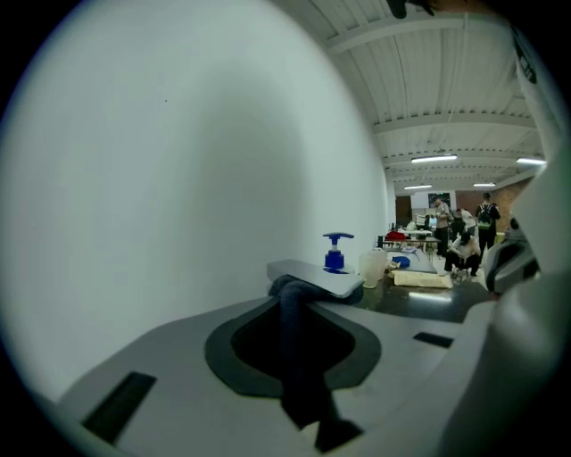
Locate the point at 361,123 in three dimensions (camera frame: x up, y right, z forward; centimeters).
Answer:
(102.2, 72.0, 100.2)

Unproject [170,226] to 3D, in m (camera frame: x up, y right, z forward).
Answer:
(0.003, -0.121, 0.114)

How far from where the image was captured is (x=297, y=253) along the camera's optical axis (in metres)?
0.270

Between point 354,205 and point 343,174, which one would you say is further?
point 354,205

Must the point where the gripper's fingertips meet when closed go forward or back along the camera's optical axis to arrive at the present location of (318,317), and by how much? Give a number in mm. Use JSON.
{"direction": "back", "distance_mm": 32}

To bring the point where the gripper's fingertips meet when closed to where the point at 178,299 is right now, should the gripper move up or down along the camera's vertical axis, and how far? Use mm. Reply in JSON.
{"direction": "down", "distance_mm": 24}

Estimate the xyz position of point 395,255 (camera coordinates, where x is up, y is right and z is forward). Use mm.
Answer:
(-238, 969, 1001)

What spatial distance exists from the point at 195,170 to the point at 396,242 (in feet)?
9.006

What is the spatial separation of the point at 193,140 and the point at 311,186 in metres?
0.254

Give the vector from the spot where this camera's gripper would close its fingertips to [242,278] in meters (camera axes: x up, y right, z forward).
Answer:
(-0.016, -0.071, 0.068)

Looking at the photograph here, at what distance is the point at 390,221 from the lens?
3.379 meters

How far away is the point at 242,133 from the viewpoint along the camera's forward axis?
6.79 inches

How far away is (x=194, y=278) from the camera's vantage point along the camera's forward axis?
5.12 inches

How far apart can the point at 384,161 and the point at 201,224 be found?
15.378 feet

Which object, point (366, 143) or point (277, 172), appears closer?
point (277, 172)

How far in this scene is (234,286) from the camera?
0.168 meters

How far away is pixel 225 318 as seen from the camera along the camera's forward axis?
0.066m

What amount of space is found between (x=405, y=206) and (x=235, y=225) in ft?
18.195

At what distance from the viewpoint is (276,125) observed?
224mm

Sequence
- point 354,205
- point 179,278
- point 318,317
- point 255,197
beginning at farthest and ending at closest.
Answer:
point 354,205 → point 255,197 → point 179,278 → point 318,317

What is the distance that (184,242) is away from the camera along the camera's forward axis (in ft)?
0.408

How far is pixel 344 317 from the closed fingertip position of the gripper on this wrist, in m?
0.050

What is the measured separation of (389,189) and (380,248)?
143.28 inches

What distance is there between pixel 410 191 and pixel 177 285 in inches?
226.20

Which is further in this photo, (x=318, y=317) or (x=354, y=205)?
(x=354, y=205)

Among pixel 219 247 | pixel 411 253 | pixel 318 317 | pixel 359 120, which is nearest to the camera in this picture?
pixel 318 317

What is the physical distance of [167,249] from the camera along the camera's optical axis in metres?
0.111
